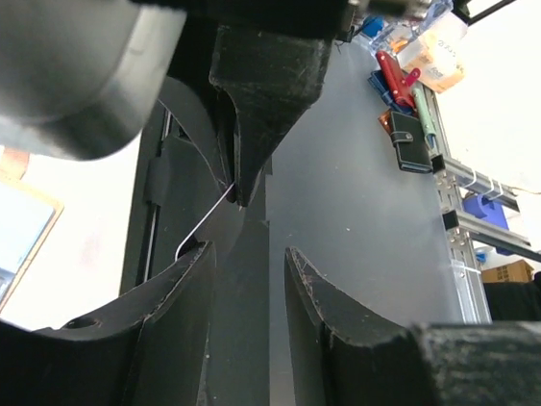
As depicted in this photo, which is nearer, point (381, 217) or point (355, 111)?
point (381, 217)

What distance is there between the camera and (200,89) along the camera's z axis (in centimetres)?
10.1

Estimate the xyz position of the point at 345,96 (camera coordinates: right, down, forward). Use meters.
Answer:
(0.128, -0.181, 0.653)

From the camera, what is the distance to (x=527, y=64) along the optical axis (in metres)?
2.17

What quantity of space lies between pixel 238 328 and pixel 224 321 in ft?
0.06

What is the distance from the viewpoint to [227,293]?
38.8 centimetres

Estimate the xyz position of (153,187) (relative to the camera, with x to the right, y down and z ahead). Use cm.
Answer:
(-12.2, -1.6, 39.0)

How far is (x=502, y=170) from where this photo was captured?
6.985 ft

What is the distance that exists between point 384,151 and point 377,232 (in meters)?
0.17

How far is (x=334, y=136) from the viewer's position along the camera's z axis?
1.947 feet

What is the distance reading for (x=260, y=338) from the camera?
0.39 metres

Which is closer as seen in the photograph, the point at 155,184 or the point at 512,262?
the point at 155,184

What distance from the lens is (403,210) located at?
24.50 inches

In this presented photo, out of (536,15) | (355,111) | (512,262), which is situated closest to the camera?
(355,111)

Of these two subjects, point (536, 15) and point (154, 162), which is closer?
point (154, 162)

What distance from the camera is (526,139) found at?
6.797 feet

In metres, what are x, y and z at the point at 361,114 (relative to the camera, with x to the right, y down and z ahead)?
(0.157, -0.153, 0.659)

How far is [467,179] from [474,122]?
186.5 cm

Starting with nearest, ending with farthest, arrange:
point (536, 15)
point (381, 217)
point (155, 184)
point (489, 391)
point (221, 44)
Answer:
point (489, 391)
point (221, 44)
point (155, 184)
point (381, 217)
point (536, 15)

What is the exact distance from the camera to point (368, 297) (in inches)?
19.72

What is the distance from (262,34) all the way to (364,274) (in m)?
0.48

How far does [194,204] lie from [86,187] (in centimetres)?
10.9

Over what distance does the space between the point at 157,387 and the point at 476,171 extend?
0.83 metres
